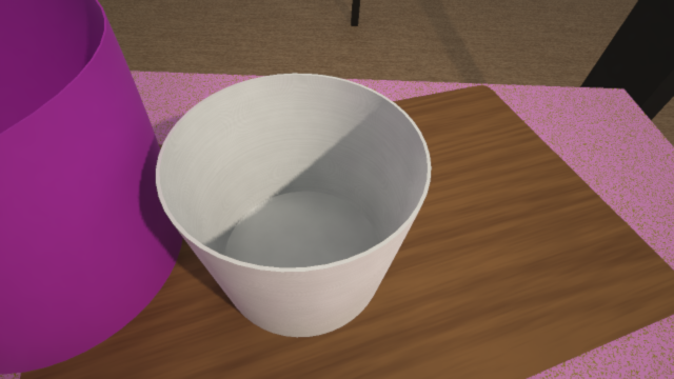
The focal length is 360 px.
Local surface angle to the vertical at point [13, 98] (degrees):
4
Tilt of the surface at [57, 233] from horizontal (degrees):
87
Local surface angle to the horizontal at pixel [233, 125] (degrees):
86
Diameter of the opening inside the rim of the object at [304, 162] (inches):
7.1
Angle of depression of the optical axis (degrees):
51
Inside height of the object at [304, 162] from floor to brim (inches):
5.7
